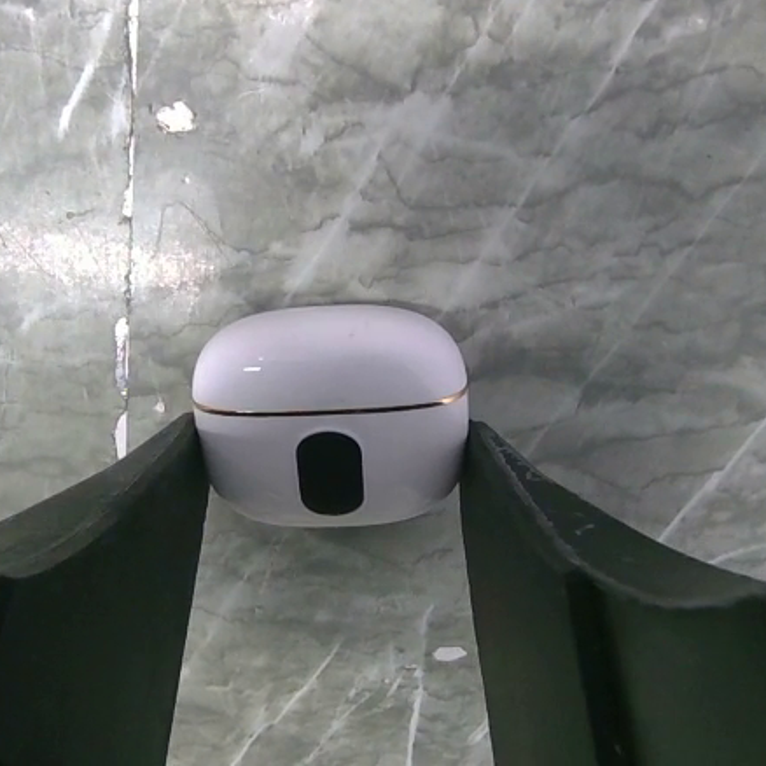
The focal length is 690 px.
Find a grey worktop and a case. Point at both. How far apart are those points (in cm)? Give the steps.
Grey worktop: at (651, 189), depth ~ 13.3 cm
Case: at (327, 362), depth ~ 12.4 cm
Difference in the image plane ~ 7.1 cm
Depth difference = 13.3 - 12.4 = 0.9 cm
Total distance = sqrt(difference in the image plane**2 + depth difference**2) = sqrt(7.1**2 + 0.9**2) = 7.2 cm
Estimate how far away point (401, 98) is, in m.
0.127
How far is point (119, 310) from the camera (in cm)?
14.3
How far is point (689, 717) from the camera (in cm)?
5.2
